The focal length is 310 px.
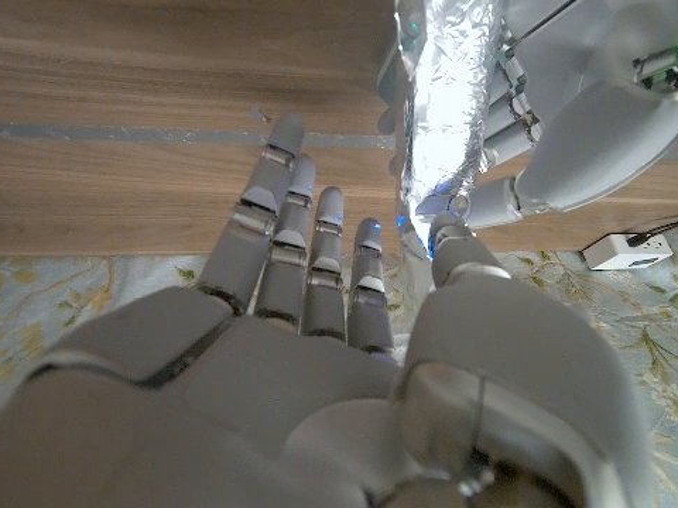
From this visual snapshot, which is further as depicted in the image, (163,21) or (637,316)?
(637,316)

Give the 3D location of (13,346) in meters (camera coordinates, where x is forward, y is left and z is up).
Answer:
(0.500, 0.498, -0.132)

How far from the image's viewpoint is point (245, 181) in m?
0.43

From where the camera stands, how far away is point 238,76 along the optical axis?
0.31 m

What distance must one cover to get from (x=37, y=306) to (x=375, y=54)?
0.62 meters

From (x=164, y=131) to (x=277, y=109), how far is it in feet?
0.42

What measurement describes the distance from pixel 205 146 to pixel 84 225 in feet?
0.85

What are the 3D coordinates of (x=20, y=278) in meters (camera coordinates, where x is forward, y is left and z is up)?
(0.542, 0.525, -0.039)

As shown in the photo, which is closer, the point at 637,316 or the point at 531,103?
the point at 531,103

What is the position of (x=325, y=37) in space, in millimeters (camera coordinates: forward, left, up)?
(285, 11, 177)

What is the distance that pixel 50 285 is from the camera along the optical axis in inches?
21.26

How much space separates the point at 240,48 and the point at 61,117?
20.4 centimetres

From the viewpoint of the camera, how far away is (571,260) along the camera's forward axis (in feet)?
2.17

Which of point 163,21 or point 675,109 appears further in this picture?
point 163,21

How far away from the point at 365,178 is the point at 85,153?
33.1 cm

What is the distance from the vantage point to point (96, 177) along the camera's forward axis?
0.41 meters

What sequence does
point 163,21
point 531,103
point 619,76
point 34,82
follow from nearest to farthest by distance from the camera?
1. point 619,76
2. point 531,103
3. point 163,21
4. point 34,82

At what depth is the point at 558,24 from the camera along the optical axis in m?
0.15

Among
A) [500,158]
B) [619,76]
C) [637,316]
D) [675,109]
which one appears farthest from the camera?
[637,316]

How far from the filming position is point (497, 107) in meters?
0.21

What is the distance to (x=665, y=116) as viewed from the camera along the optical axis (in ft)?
0.41

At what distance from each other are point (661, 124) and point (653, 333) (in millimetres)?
642

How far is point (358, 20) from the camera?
10.80 inches
